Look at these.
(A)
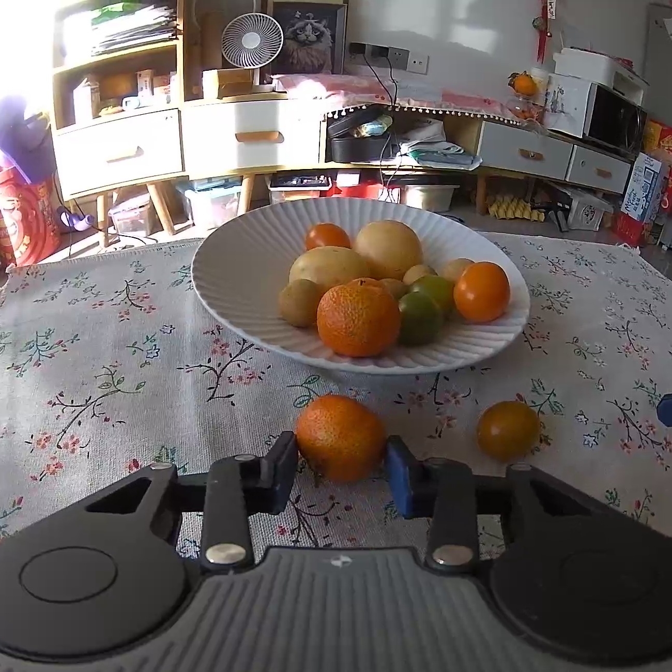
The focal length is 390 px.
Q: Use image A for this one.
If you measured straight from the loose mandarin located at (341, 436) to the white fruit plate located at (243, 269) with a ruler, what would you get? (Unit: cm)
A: 14.5 cm
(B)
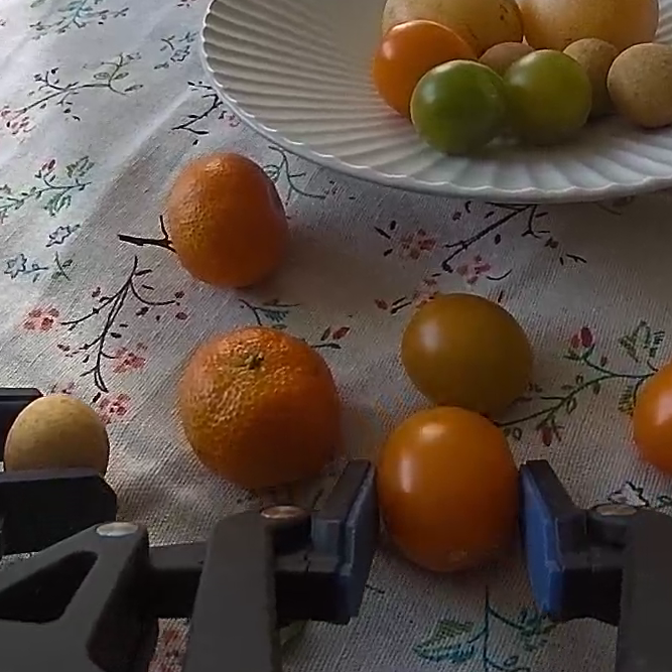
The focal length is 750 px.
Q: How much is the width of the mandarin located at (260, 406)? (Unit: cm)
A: 3.6 cm
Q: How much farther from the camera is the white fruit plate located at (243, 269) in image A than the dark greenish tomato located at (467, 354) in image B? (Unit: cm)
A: 6.6 cm
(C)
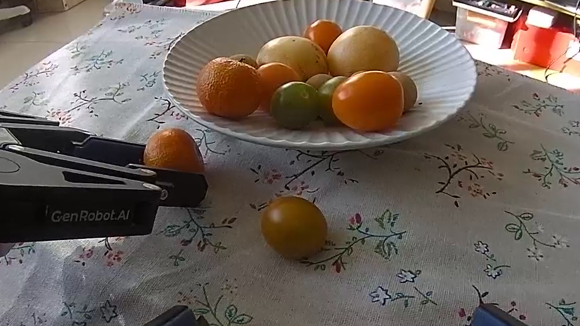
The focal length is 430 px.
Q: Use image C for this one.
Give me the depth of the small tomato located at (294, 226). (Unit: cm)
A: 19.2 cm
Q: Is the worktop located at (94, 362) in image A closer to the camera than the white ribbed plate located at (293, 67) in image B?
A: Yes
